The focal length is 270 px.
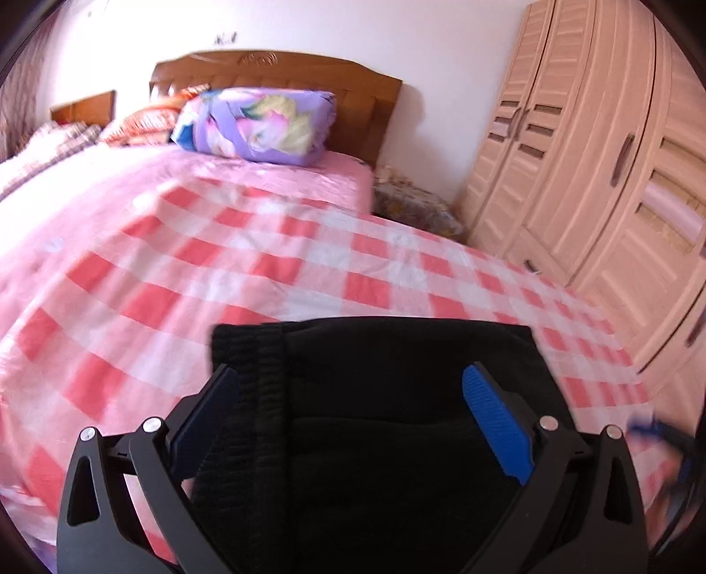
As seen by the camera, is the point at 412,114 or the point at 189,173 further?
the point at 412,114

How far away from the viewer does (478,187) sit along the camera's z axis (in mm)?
1435

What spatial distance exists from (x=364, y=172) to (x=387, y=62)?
32.36 inches

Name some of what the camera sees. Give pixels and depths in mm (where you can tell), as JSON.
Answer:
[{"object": "bed", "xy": [221, 274], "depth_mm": 296}, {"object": "wardrobe", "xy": [596, 177]}, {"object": "pillow", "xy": [256, 126], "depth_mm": 896}, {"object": "small stand", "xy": [415, 208], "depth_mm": 1412}, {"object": "headboard", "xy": [283, 75], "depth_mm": 1188}, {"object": "folded pants", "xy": [397, 398]}]

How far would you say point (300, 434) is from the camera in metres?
0.122

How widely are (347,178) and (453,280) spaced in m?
0.821

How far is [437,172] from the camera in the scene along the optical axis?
5.334ft

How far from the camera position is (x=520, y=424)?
6.4 centimetres

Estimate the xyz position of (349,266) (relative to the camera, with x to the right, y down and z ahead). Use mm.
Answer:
(-4, -35, 369)

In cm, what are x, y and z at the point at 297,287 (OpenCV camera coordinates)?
(-6.3, -0.5, 31.1)

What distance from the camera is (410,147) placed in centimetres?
154.1

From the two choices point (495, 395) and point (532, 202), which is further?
point (532, 202)

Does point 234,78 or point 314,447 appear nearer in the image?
point 314,447

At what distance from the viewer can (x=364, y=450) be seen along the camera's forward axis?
4.93 inches

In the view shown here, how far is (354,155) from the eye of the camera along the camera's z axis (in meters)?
1.466

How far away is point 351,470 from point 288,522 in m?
0.042

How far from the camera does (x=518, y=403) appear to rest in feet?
0.247

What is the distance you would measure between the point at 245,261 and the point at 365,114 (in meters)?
1.395
